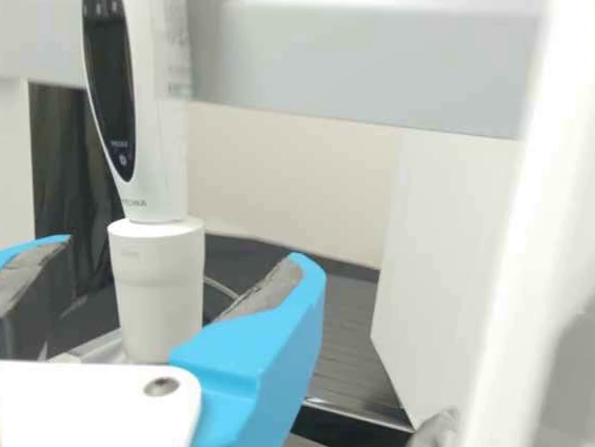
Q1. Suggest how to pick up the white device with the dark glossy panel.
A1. Grip its body gently, keeping it upright

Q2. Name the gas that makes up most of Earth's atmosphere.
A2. Nitrogen

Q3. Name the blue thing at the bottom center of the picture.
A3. A gripper finger

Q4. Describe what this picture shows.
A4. A gripper with blue fingers is in front of an upright white device with a dark glossy panel, with pale panels and a dark surface around it.

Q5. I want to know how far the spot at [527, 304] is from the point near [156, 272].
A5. roughly 0.132 metres

